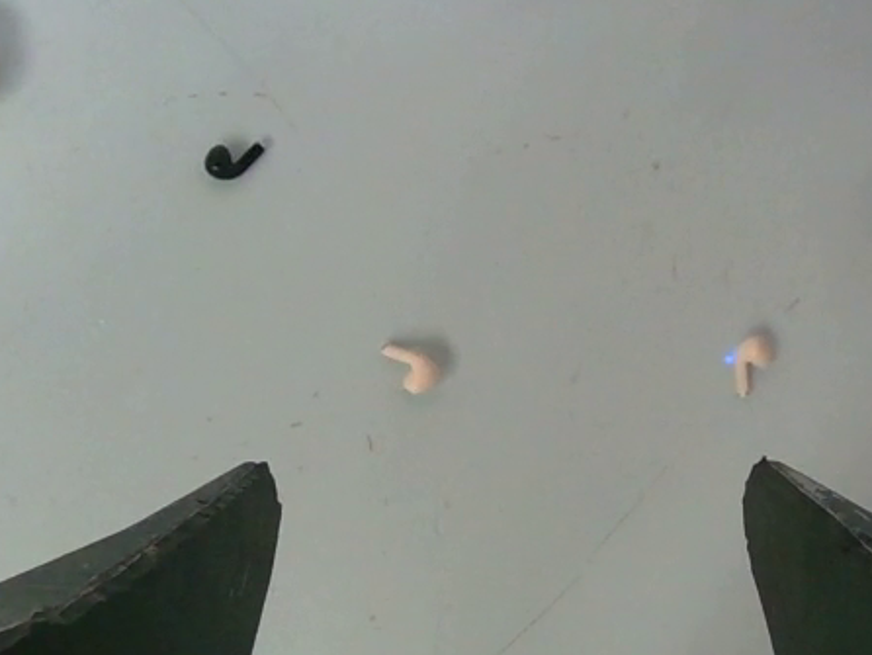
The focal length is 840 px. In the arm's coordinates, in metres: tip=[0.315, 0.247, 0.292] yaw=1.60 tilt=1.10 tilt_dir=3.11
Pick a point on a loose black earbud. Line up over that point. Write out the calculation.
Loose black earbud: pixel (227, 165)
Where the gripper would land: (454, 531)
Gap right in the image ≈ -0.120 m
Gap up in the image ≈ 0.185 m
Image right, in the arm's axes = (cos(yaw), sin(yaw)) = (cos(1.60), sin(1.60)) = (-0.029, 1.000)
Image up, in the arm's axes = (-sin(yaw), cos(yaw)) = (-1.000, -0.029)
Move = gap right * image right + gap up * image up = -0.120 * (-0.029, 1.000) + 0.185 * (-1.000, -0.029) = (-0.182, -0.125) m
New position = tip + move = (0.315, 0.247) + (-0.182, -0.125) = (0.133, 0.122) m
Distance to move = sqrt((-0.182)^2 + (-0.125)^2) = 0.221 m
Lined up before the move (within 0.02 m)? 0.221 >= 0.02, so no
